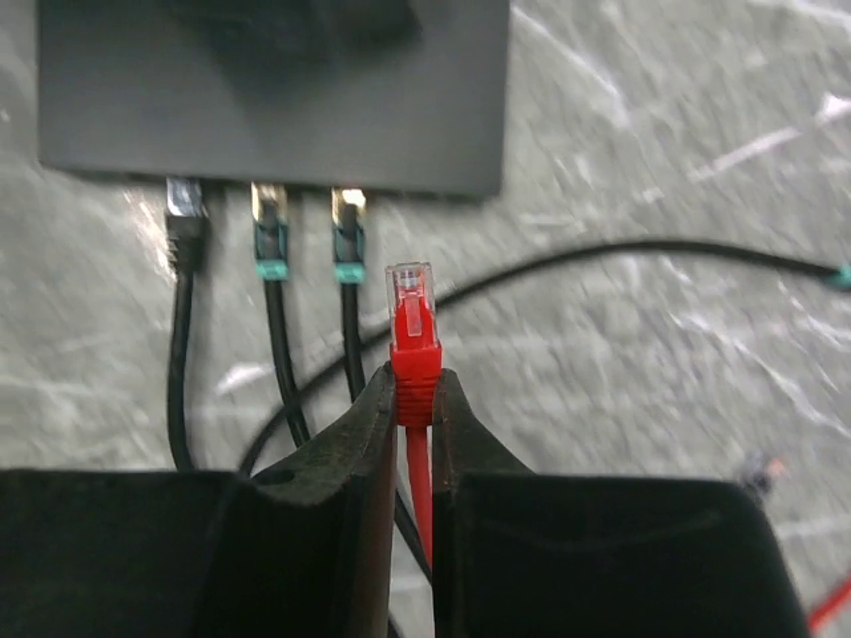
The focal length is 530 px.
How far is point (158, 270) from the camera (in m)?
0.203
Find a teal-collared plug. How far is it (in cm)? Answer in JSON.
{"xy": [267, 196], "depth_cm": 19.2}
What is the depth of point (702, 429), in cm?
25.2
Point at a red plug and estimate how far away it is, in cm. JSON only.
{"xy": [415, 348], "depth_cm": 13.4}
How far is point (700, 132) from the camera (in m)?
0.238
